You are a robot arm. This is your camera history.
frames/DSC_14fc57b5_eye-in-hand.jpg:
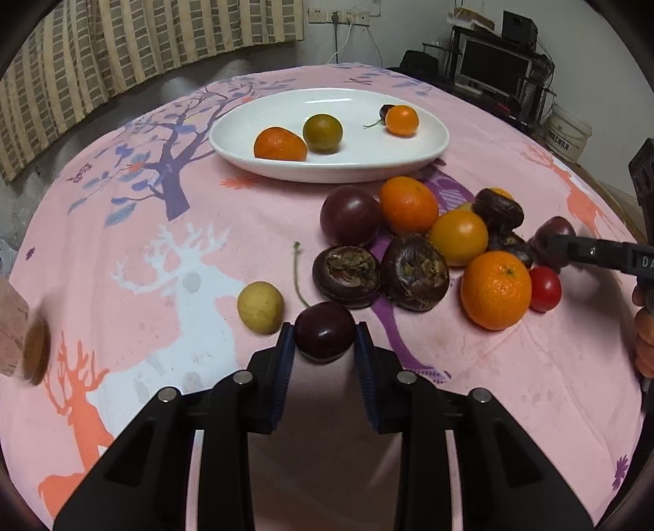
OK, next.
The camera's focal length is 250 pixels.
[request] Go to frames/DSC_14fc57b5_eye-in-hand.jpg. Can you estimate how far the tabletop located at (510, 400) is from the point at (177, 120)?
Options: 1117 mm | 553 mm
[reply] 553 mm
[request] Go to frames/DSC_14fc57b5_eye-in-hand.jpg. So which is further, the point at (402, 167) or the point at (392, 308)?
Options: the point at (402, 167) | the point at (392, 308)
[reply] the point at (402, 167)
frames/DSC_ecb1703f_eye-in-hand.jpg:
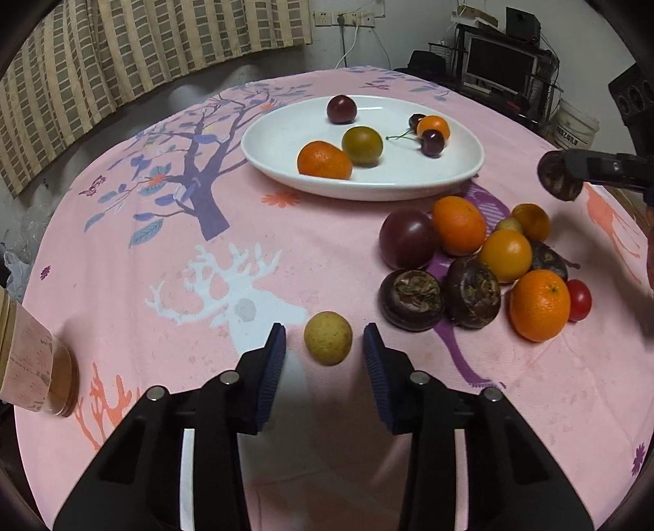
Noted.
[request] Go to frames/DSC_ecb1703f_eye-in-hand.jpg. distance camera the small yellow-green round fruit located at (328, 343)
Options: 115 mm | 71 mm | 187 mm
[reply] 115 mm
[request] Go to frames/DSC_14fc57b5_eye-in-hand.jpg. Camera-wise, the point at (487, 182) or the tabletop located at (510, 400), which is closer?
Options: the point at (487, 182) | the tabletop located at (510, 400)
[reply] the tabletop located at (510, 400)
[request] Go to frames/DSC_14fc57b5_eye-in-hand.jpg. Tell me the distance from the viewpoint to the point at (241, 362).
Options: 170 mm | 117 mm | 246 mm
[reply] 117 mm
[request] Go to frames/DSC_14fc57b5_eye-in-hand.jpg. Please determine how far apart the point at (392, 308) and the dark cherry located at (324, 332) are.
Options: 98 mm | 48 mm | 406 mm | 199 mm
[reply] 48 mm
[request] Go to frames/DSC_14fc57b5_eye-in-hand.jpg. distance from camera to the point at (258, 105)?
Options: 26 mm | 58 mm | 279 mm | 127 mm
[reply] 279 mm
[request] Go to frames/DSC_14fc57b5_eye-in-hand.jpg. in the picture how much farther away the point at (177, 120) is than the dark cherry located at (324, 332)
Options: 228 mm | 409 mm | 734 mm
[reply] 228 mm
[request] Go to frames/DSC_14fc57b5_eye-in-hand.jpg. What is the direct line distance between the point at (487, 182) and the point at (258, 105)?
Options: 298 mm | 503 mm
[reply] 298 mm
